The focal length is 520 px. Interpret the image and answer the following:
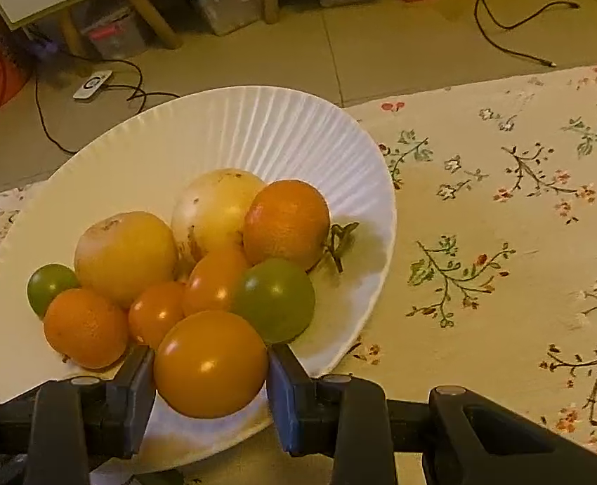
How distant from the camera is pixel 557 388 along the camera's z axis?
18.5 cm

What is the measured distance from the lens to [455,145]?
27.4 centimetres

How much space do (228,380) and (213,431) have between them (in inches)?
1.62

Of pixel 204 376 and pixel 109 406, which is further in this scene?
pixel 204 376

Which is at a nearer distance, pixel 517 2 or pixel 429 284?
pixel 429 284

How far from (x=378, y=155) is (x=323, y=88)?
26.63 inches

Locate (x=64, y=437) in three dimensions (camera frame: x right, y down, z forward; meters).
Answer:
(-0.036, 0.031, 0.072)

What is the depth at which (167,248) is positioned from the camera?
0.23m

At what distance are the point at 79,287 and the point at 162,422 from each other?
0.08 m

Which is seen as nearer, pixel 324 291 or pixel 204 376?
pixel 204 376

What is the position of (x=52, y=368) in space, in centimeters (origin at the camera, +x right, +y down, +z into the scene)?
(-11.0, 5.9, 21.4)

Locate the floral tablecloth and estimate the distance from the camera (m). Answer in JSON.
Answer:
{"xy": [565, 251], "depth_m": 0.219}

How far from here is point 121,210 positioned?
28.0 cm

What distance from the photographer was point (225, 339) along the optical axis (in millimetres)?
137

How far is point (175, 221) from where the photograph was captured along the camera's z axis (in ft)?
0.77

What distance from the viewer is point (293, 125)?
0.26 metres

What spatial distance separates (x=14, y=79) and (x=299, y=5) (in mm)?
726

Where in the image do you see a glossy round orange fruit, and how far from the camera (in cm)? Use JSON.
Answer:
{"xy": [210, 363], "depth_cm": 13.3}

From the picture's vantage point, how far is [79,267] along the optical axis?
0.738ft
